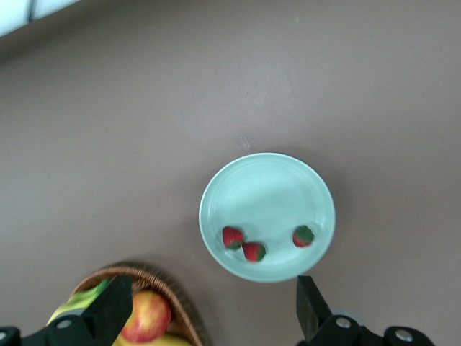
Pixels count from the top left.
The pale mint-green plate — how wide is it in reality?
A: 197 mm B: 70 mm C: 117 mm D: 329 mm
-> A
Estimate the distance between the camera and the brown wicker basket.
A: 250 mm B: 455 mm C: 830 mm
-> B
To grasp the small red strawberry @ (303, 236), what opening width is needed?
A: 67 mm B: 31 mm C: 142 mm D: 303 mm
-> B
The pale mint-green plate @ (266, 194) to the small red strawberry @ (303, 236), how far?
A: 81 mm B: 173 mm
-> A
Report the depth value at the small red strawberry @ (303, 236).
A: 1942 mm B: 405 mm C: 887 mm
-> B
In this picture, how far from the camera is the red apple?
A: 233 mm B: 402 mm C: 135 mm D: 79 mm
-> B
